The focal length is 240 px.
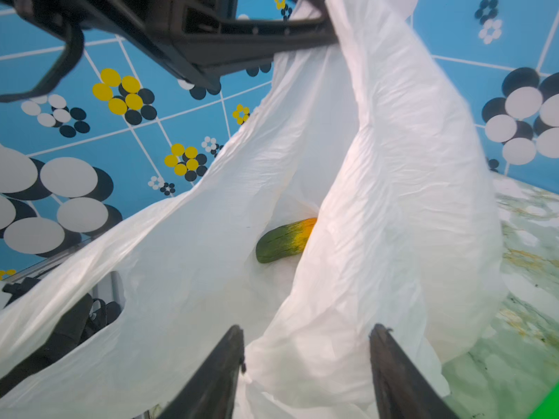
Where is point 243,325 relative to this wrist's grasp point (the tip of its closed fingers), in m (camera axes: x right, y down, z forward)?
(-0.059, 0.111, 0.258)

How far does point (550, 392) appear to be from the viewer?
158 millimetres

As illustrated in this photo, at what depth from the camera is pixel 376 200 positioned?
0.381ft

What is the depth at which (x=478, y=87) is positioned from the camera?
449mm

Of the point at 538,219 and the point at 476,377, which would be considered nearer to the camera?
the point at 476,377

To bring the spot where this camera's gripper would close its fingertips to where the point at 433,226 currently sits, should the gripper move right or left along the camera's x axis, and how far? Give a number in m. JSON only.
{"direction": "right", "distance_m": 0.104}

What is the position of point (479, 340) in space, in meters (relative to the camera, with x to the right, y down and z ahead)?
(0.247, 0.152, 0.266)

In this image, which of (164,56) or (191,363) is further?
(191,363)

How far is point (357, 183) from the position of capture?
0.11 meters

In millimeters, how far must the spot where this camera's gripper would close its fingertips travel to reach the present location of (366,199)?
66

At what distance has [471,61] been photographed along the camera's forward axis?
0.44 meters

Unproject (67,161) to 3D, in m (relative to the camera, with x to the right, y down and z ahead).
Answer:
(-0.392, -0.085, 0.484)

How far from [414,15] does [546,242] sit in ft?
1.67

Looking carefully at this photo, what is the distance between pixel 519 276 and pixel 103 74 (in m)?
0.74

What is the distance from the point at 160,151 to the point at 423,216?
556mm

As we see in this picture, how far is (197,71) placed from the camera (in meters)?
0.12

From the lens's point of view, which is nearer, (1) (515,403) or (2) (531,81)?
(1) (515,403)

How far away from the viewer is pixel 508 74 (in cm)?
39.8

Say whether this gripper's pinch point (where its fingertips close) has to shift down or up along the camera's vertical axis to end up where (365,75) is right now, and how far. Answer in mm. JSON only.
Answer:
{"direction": "up", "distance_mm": 111}

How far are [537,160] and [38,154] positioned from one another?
3.083 ft

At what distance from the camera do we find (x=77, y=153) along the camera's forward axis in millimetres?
484

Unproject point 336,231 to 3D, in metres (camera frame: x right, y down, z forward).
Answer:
(0.029, 0.010, 0.113)

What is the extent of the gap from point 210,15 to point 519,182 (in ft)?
1.99

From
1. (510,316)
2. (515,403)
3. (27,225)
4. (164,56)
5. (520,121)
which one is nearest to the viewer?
(164,56)

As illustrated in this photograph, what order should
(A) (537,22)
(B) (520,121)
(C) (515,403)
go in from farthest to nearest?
(B) (520,121) > (A) (537,22) > (C) (515,403)

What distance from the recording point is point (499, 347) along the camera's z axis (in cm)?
25.7

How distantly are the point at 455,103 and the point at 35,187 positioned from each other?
2.131ft
